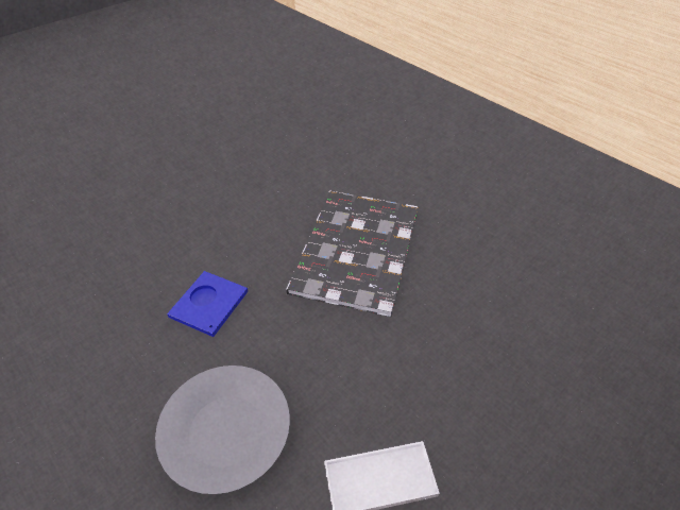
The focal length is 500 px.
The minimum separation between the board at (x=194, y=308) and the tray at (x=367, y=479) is 22 cm.
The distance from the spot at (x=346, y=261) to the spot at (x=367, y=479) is 30 cm.
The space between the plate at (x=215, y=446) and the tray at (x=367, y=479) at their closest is 5 cm.
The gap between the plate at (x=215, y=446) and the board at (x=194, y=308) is 6 cm.
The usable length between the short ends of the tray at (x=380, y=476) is 11 cm.
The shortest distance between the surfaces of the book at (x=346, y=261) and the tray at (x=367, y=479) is 17 cm.
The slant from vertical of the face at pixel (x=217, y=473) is 61 deg.
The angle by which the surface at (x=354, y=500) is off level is 0 deg.
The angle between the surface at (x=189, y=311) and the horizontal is 0 deg.
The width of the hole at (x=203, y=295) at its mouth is 4 cm.
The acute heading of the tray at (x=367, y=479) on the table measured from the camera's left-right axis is 11 deg.
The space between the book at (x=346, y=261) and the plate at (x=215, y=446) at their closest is 13 cm.
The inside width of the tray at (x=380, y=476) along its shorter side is 5 cm.
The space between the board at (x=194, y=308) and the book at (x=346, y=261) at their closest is 5 cm.
